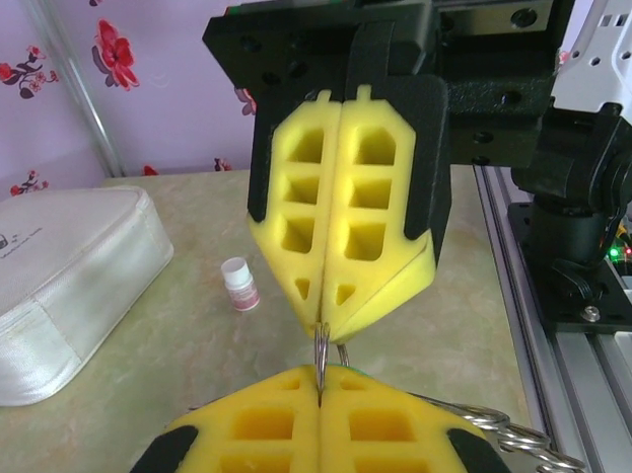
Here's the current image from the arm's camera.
[request] camera to the point at (x=184, y=26) distance pls
Answer in a sentence.
[reply] The distance from the camera to the point at (x=184, y=26) is 0.668 meters.
[request] For this image, determine the depth of the point at (x=86, y=62). Answer in a sentence.
[reply] The camera is separated from the point at (x=86, y=62) by 0.741 meters.
[request] Which is more close to camera, the point at (x=571, y=385) or the point at (x=405, y=336)? Answer in a sentence.
[reply] Of the point at (x=571, y=385) and the point at (x=405, y=336), the lower depth value goes to the point at (x=571, y=385).
[request] Find the distance between the point at (x=30, y=77) and the camera. Answer in a sentence.
[reply] Measured from the camera, the point at (x=30, y=77) is 0.686 meters away.
